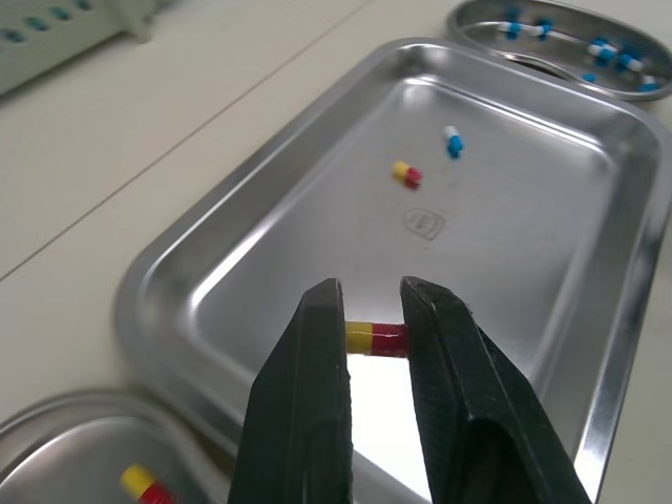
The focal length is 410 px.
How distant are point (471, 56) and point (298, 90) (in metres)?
0.13

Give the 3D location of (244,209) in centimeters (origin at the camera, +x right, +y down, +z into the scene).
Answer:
(-5.2, -2.4, 23.0)

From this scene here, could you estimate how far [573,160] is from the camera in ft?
0.91

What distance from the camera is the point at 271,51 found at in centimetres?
34.8

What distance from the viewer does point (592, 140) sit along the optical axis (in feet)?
0.92

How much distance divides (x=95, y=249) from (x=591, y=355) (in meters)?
0.26

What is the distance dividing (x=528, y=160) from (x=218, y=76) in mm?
242

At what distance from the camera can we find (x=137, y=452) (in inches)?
6.65

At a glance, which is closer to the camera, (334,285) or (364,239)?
(334,285)

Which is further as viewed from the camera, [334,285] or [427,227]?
[427,227]

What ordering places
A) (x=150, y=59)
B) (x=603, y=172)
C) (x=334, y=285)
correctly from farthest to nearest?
(x=150, y=59) → (x=603, y=172) → (x=334, y=285)

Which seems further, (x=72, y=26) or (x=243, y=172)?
(x=72, y=26)

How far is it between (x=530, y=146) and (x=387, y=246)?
0.14 m

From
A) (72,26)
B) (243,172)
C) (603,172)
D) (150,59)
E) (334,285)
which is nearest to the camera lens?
(334,285)

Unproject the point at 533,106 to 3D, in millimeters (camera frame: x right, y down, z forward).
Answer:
(141, -105, 296)

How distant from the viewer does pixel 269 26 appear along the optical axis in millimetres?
373

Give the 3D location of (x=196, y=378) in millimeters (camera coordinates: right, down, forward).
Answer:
(-58, 52, 168)

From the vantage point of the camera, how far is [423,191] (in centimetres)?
25.8

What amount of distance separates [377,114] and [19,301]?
247mm

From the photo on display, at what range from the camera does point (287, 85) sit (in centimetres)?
32.1

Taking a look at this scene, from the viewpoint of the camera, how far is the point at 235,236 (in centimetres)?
22.8

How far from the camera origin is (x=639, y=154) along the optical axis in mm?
256

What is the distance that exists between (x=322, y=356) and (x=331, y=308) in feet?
0.04
